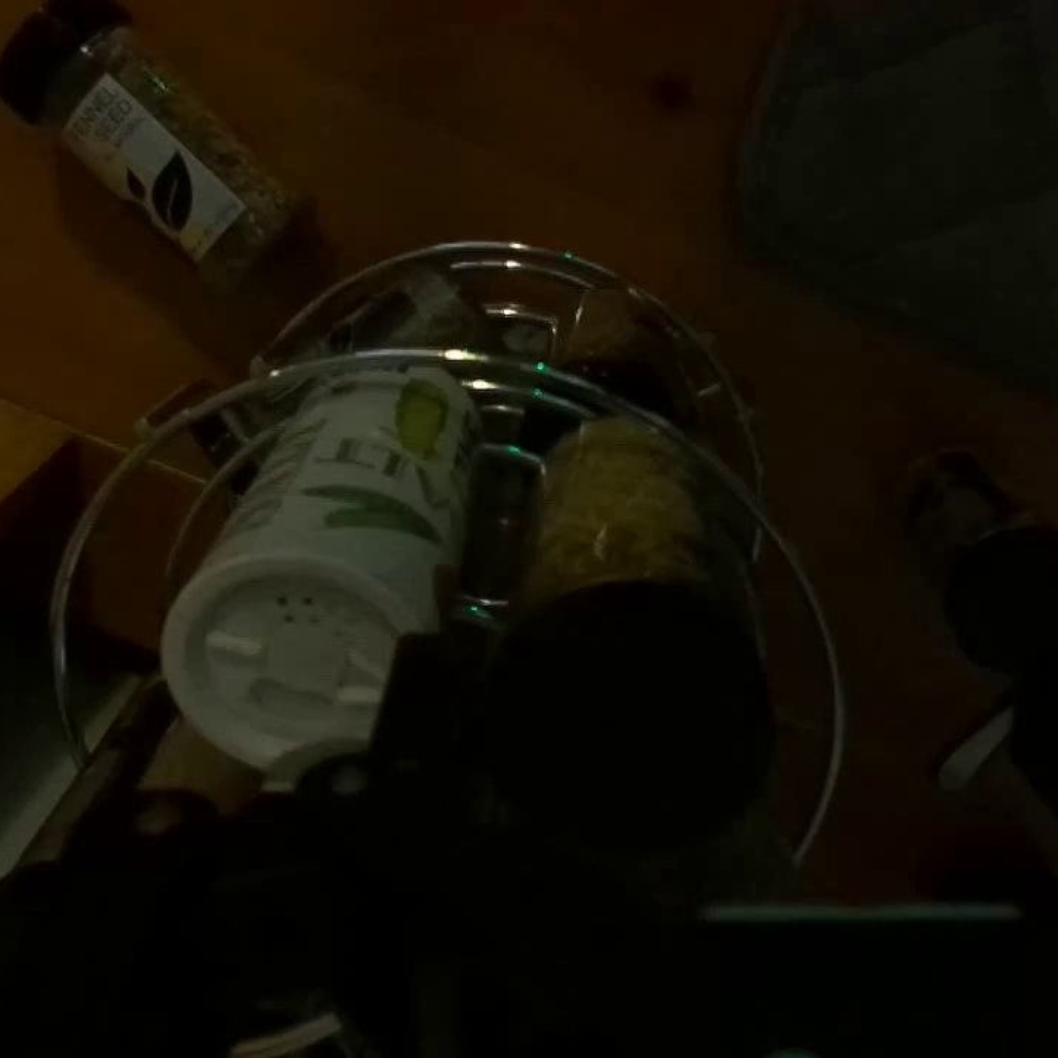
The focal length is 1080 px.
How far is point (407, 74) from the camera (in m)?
0.34
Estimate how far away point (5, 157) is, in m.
0.36
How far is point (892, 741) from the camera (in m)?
0.45
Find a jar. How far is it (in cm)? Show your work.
Pixel: (84, 85)
Edges: (105, 183), (186, 89)
Size in pixels = sqrt((186 - 105)^2 + (183 - 89)^2) = 124 px
True size ≈ 3.8 cm
Distance = focal length * true size / size in pixels = 1080 * 3.8 / 124 = 33.1 cm
